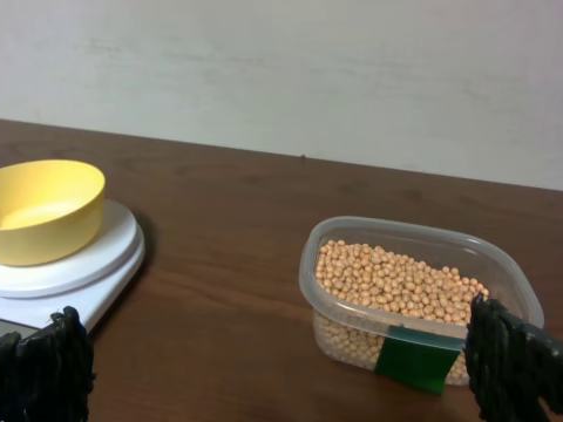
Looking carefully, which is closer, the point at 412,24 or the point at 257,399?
the point at 257,399

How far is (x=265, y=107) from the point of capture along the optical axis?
0.59 metres

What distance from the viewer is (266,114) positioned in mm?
600

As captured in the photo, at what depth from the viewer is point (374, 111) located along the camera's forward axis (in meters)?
0.57

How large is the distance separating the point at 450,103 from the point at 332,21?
20.4 cm

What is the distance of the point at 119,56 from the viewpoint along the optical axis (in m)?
0.59

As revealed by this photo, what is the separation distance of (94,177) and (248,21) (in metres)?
0.33

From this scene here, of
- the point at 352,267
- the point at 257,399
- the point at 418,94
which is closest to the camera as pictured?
the point at 257,399

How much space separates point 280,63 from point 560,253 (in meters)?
0.43

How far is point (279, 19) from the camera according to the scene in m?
0.53

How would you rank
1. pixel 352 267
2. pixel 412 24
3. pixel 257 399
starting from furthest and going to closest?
pixel 412 24 > pixel 352 267 > pixel 257 399

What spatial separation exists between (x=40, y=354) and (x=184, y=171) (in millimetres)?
494

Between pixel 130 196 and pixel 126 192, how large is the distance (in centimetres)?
1.3

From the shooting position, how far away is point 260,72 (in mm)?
568

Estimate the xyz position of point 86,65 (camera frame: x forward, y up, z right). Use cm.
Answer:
(60.3, 23.8, -31.8)

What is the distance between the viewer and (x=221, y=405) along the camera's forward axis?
10.02 inches

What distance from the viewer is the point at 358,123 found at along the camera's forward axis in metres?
0.58

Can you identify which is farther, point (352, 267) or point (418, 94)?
point (418, 94)

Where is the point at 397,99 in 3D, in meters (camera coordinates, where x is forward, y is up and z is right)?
(0.558, 0.163, 0.168)

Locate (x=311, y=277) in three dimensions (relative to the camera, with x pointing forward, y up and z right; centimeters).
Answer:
(26.3, -4.5, 2.0)

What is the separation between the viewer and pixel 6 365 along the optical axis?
2.67 inches

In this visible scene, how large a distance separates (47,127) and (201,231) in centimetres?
44.1

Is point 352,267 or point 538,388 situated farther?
point 352,267
